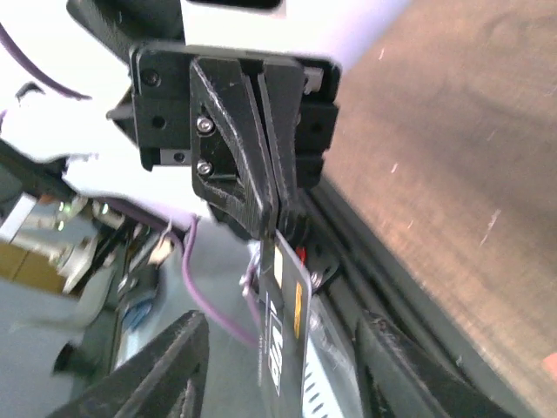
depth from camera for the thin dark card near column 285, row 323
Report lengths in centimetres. 10.9 cm
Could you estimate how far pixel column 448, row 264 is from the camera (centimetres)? 31.0 cm
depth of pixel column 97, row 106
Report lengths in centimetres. 31.2 cm
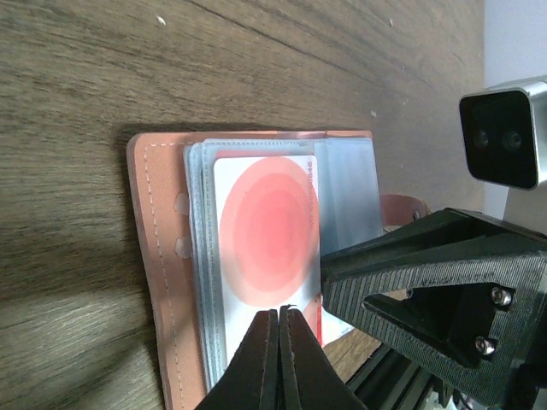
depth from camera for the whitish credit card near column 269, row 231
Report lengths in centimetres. 11.9 cm
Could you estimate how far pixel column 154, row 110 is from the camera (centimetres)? 9.6 cm
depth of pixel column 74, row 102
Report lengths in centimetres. 8.0 cm
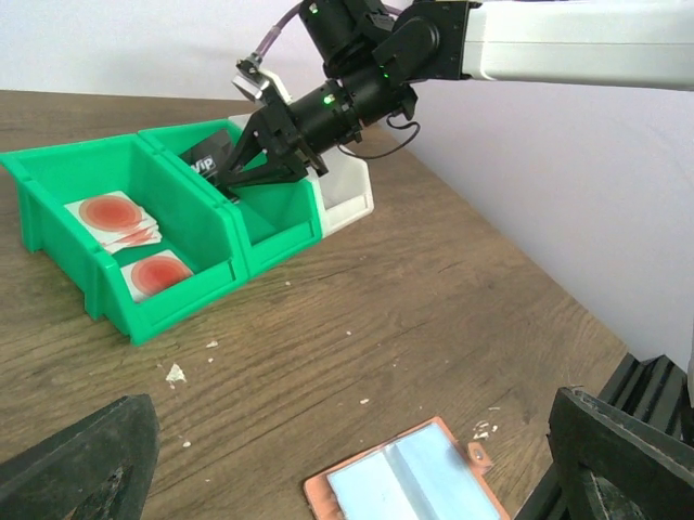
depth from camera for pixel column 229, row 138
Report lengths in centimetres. 48.6 cm
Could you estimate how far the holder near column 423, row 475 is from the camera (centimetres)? 35.6 cm
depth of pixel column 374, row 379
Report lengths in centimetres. 41.9 cm
